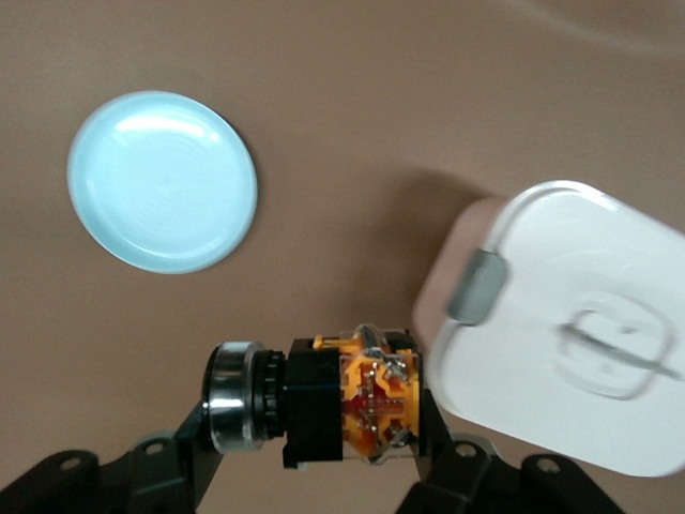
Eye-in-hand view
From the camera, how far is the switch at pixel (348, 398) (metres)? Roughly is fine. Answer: 0.13
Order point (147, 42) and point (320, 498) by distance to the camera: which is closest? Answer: point (147, 42)
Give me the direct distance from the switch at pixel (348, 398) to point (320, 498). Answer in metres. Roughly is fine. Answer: 0.52
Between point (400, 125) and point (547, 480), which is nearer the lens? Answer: point (547, 480)
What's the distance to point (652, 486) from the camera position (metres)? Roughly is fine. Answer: 0.64
